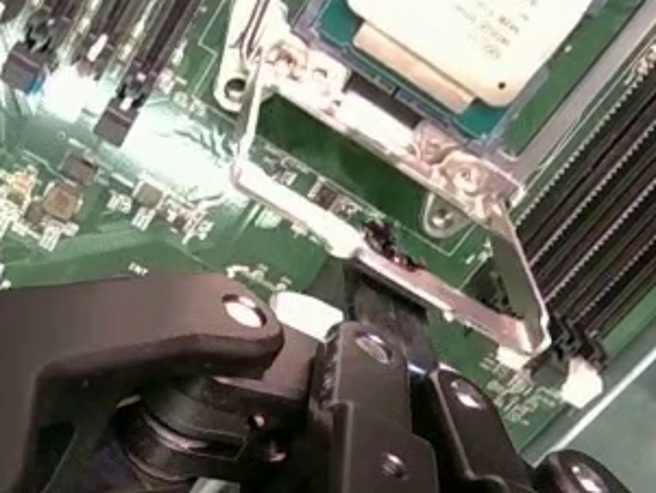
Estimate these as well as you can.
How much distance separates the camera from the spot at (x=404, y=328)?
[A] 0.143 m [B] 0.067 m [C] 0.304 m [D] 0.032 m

A

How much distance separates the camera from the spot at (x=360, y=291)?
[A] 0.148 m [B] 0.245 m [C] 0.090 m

A

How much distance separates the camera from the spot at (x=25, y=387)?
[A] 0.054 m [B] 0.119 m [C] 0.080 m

C

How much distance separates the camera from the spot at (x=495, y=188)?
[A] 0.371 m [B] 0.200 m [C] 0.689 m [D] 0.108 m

B

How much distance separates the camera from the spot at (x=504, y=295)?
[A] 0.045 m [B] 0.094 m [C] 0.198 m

C

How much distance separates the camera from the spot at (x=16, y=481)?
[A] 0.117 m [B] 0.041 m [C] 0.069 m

C

